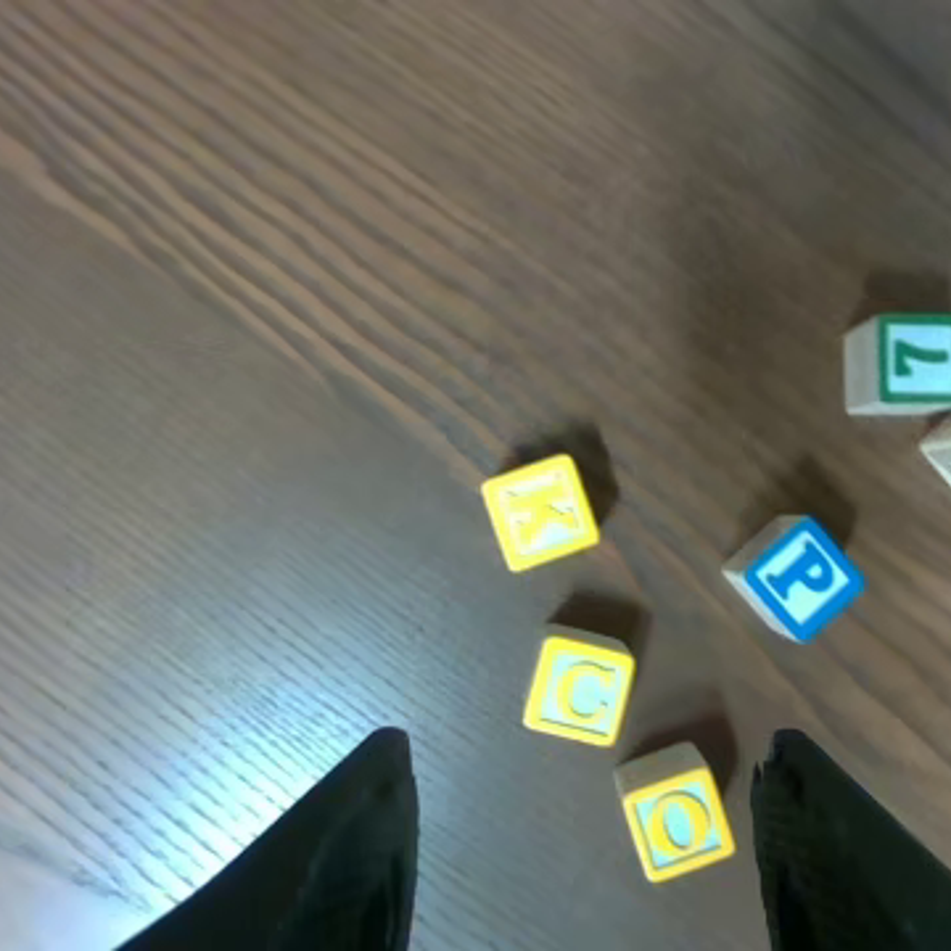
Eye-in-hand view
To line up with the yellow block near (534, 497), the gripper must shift left.
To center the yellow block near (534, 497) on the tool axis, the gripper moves 13 mm to the left and 53 mm down.
